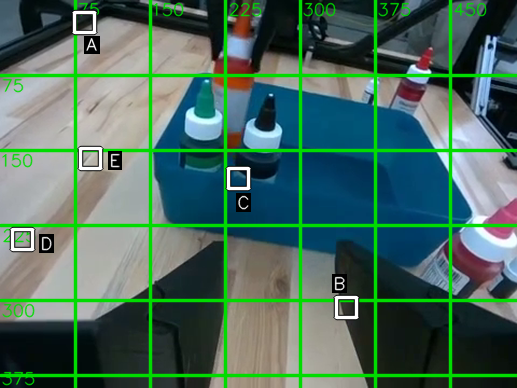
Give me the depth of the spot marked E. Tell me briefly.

Around 13.7 inches.

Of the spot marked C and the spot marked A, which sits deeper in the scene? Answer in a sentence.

The spot marked A is further.

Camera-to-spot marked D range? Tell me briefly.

Roughly 10.3 inches.

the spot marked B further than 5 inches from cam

No.

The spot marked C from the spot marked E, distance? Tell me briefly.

Somewhere around 7.2 inches.

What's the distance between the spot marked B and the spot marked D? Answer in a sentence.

It's about 10.5 inches.

